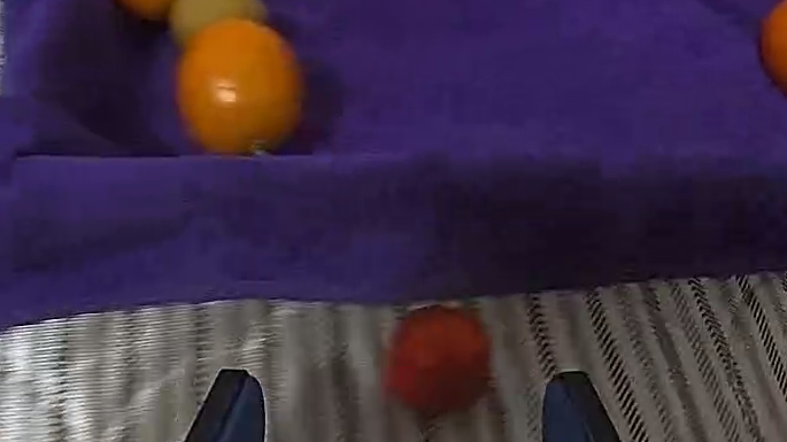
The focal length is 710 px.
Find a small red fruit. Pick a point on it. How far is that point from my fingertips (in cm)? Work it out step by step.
Where the fingertips would meet: pixel (405, 389), depth ≈ 13.1 cm
Small red fruit: pixel (438, 357), depth ≈ 13.5 cm
Forward = object depth − fingertip depth = 13.5 − 13.1 = 0.4 cm
Right of the fingertips ≈ 0.6 cm
Down from the fingertips ≈ -0.5 cm
Straight-line distance = √(forward² + right² + down²) = √(0.4² + 0.6² + (-0.5)²) = 0.9 cm
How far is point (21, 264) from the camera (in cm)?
13.2
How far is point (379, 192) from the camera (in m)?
0.139
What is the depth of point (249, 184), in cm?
13.4
